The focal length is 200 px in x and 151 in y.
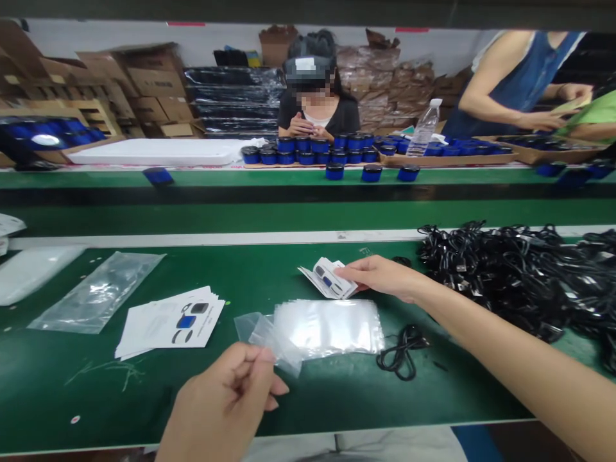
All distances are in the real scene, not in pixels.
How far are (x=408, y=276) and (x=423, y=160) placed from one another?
70.4 cm

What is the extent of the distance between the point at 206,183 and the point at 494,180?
1018mm

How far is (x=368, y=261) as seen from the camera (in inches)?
10.41

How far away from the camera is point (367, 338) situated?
9.59 inches

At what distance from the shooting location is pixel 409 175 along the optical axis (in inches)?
24.58

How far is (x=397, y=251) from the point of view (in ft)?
1.201

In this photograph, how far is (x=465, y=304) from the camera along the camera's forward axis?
0.624 feet

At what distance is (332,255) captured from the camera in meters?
0.368

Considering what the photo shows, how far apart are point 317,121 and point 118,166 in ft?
2.609

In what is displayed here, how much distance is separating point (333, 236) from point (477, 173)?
66.6 cm

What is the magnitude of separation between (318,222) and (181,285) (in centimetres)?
111.8

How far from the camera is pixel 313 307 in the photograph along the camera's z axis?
11.13 inches

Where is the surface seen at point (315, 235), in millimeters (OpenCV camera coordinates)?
(17, 12, 415)

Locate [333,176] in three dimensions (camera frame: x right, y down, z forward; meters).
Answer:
(0.083, -0.235, 0.650)

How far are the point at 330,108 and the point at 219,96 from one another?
2015 millimetres

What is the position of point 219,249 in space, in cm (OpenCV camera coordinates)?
(-16.3, 4.5, 38.7)

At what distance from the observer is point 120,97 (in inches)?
93.43

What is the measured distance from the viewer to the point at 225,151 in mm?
753
